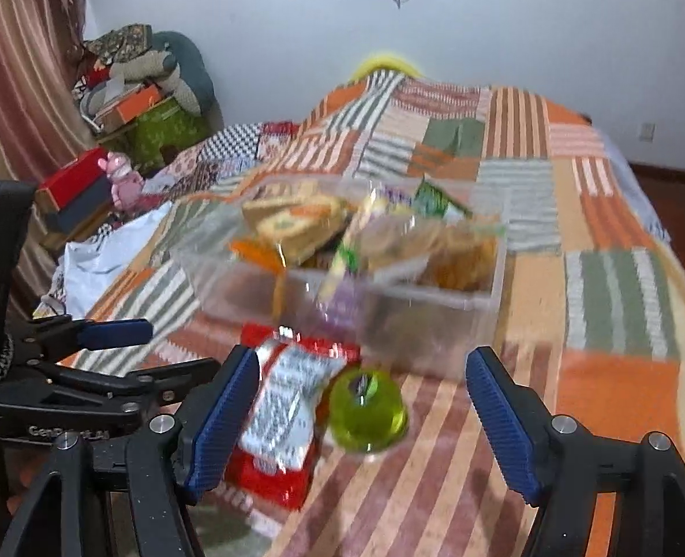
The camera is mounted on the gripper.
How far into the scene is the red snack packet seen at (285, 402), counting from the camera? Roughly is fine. around 20 cm
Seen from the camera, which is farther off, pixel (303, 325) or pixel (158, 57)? pixel (158, 57)
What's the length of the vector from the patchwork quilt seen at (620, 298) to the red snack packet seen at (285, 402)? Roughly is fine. around 25 cm
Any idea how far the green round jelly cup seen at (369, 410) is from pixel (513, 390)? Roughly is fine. around 11 cm
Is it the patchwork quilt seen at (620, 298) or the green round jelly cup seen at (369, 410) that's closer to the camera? the green round jelly cup
